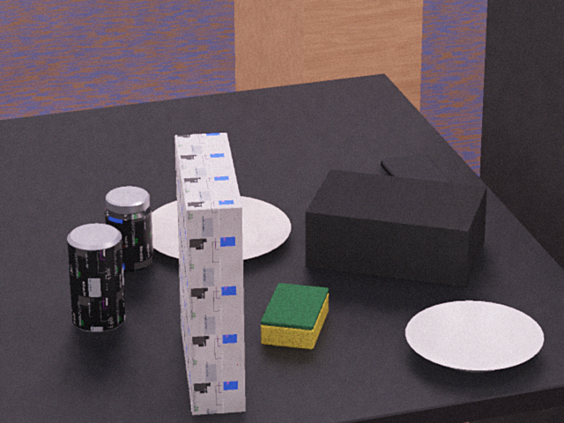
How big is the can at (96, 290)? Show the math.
Real size ≈ 13.3 cm
Edge pixels: (93, 224), (98, 332)
Size in pixels = √((98 - 93)² + (332 - 224)²) = 108 px
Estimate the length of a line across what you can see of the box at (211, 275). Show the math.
Real size ≈ 32.5 cm
Edge pixels: (207, 134), (216, 412)
Size in pixels = √((216 - 207)² + (412 - 134)²) = 278 px
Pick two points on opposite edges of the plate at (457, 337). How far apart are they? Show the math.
Real size ≈ 16.4 cm
Edge pixels: (406, 337), (543, 337)
Size in pixels = 543 - 406 = 137 px
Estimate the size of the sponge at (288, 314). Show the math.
Real size ≈ 7.7 cm
Edge pixels: (264, 312), (324, 319)
Size in pixels = √((324 - 264)² + (319 - 312)²) = 60 px
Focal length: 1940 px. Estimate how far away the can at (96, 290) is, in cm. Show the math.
Depth = focal length · real size / size in pixels = 1940 · 13.3 / 108 = 238.9 cm
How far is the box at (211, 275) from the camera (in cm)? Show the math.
Depth = focal length · real size / size in pixels = 1940 · 32.5 / 278 = 226.8 cm
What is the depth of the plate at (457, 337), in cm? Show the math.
Depth = focal length · real size / size in pixels = 1940 · 16.4 / 137 = 232.2 cm
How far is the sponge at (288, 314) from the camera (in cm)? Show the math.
Depth = focal length · real size / size in pixels = 1940 · 7.7 / 60 = 249.0 cm
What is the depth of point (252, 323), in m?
2.41
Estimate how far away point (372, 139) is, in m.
2.90
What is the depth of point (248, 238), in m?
2.61
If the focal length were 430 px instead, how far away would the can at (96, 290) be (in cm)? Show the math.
Depth = focal length · real size / size in pixels = 430 · 13.3 / 108 = 53.0 cm
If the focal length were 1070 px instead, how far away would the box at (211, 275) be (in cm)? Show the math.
Depth = focal length · real size / size in pixels = 1070 · 32.5 / 278 = 125.1 cm
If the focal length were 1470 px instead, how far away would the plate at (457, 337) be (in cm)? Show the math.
Depth = focal length · real size / size in pixels = 1470 · 16.4 / 137 = 176.0 cm
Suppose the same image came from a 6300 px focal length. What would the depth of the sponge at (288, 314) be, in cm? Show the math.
Depth = focal length · real size / size in pixels = 6300 · 7.7 / 60 = 808.5 cm
